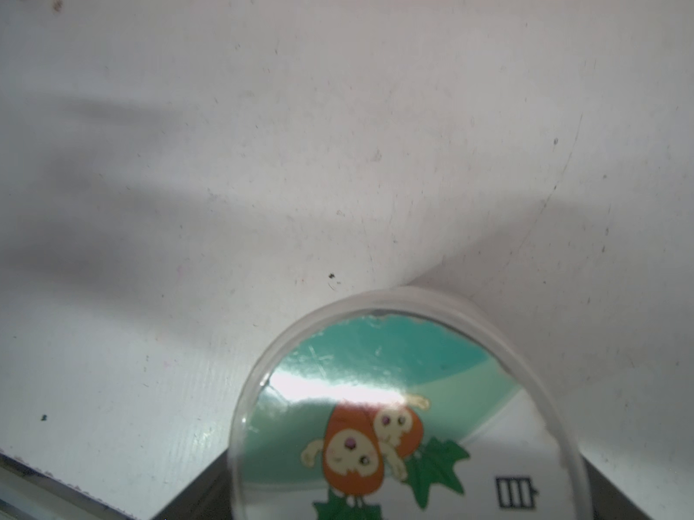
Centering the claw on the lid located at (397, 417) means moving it 0 millimetres to the right and 32 millimetres up.
